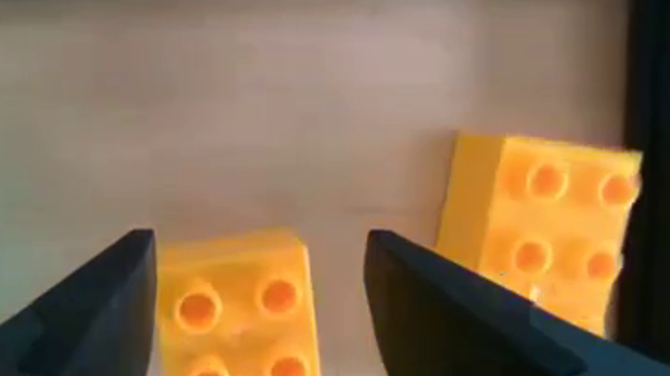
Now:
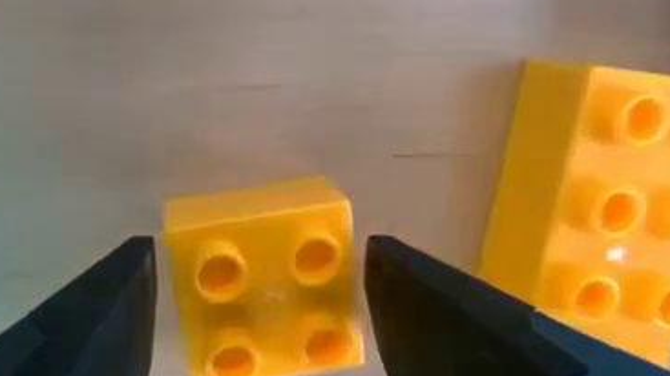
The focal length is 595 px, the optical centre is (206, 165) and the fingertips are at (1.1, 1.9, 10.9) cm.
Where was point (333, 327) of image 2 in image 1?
[294, 356]
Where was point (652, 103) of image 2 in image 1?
[553, 167]
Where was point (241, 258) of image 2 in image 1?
[216, 296]
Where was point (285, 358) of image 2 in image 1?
out of view
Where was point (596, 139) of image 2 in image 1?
[510, 196]
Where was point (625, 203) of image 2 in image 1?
[535, 250]
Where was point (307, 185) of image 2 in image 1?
[272, 234]
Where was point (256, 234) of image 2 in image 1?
[229, 275]
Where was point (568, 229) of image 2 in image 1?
[494, 270]
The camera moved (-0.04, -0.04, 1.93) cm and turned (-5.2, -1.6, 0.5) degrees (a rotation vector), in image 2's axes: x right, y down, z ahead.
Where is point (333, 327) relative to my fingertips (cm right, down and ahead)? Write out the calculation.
In image 1: (294, 356)
Lens distortion: small
With the camera's turn undone = (294, 356) rotated by (5.2, 1.6, -0.5) degrees = (310, 298)
Disparity in y = 298 − 327 = -29 px
Pixels from centre = 298 − 165 = 133 px
Depth = (focal length × move down − pixels from centre × move ahead) / disparity = (595 × (-0.04) − 133 × 1.93) / (-29) = (-23.8 − 256.69) / (-29) = -280.49 / (-29) = 9.7 cm
Right of the camera = (x − centre x) × depth / focal length = (333 − 206) × 9.7 / 595 = 2.1 cm
Down from the camera = (y − centre y) × depth / focal length = (327 − 165) × 9.7 / 595 = 2.6 cm
From the fingertips = (right, down, depth) − fingertips = (2.1, 2.6, 9.7) − (1.1, 1.9, 10.9) = (1.0, 0.7, -1.2) cm
Between the fingers? yes
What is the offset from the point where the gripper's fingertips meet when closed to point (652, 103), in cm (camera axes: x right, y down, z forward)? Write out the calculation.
In image 1: (553, 167)
Lens distortion: small
With the camera's turn undone = (553, 167) rotated by (5.2, 1.6, -0.5) degrees = (577, 109)
Disparity in x = 577 − 652 = -75 px
Pixels from centre = 577 − 206 = 371 px
Depth = (focal length × move right − pixels from centre × move ahead) / disparity = (595 × (-0.04) − 371 × 1.93) / (-75) = (-23.8 − 716.03) / (-75) = -739.83 / (-75) = 9.9 cm
Right of the camera = (x − centre x) × depth / focal length = (652 − 206) × 9.9 / 595 = 7.4 cm
Down from the camera = (y − centre y) × depth / focal length = (103 − 165) × 9.9 / 595 = -1.0 cm
From the fingertips = (right, down, depth) − fingertips = (7.4, -1.0, 9.9) − (1.1, 1.9, 10.9) = (6.3, -2.9, -1.0) cm
Between the fingers? no
